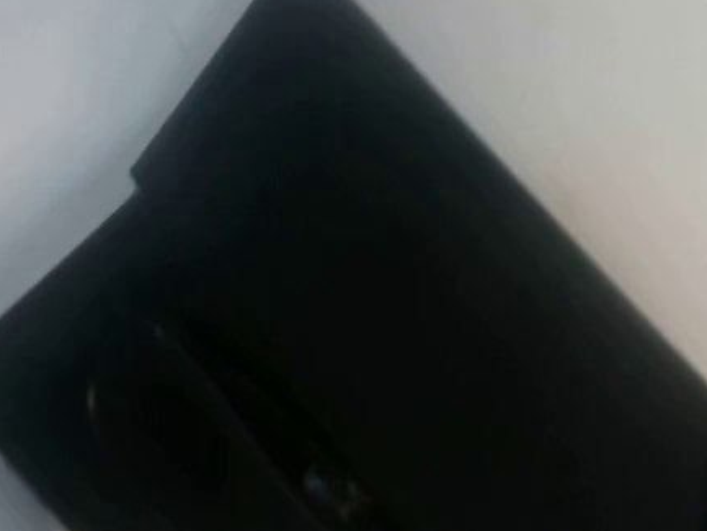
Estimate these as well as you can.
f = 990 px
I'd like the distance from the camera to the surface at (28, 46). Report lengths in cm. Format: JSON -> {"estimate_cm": 30.7}
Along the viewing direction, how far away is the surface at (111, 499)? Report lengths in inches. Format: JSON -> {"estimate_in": 10.0}
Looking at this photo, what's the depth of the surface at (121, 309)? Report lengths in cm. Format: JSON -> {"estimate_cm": 26.0}
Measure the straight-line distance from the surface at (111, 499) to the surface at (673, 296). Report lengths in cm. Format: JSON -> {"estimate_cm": 15.6}
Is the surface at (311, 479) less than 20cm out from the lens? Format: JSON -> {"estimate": false}
